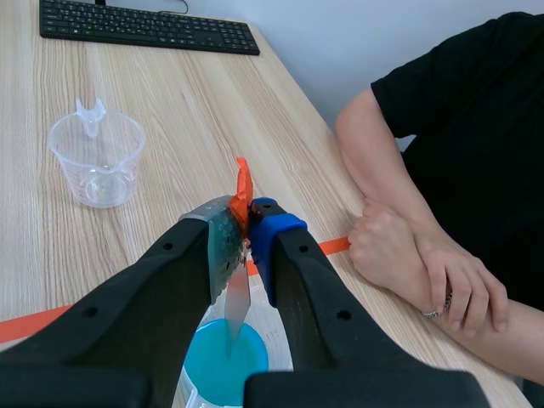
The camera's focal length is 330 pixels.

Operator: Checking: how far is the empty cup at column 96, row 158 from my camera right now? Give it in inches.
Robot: 16.7
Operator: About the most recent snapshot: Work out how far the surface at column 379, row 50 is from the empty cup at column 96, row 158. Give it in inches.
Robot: 26.2
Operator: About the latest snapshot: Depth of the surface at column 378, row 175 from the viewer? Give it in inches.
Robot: 19.8
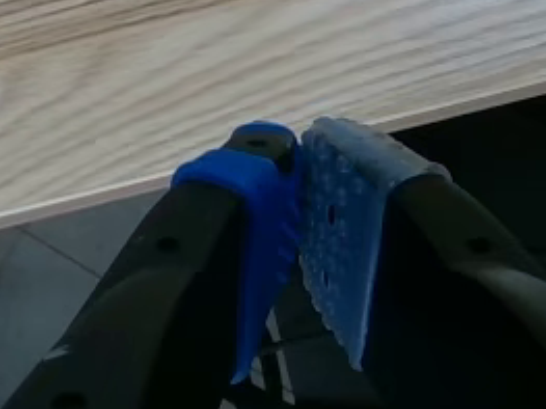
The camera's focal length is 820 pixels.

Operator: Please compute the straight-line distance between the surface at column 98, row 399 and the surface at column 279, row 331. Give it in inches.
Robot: 13.8
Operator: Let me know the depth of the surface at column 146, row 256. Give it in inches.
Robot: 3.5
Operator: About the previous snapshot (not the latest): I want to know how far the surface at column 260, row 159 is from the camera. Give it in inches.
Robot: 21.0
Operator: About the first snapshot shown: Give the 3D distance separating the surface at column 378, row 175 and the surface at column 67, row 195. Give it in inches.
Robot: 16.6
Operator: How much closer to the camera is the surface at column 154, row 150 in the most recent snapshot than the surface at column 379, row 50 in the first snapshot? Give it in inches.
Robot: 23.5
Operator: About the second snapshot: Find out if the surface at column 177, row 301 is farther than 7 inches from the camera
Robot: No
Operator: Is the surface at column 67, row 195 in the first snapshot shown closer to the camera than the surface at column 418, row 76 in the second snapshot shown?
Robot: No
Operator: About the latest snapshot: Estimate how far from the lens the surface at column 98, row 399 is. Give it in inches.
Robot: 2.7
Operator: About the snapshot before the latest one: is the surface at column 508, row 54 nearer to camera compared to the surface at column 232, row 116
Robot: Yes
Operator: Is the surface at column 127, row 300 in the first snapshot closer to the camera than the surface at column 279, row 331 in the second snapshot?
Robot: Yes
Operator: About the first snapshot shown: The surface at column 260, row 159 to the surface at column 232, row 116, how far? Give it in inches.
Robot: 4.2
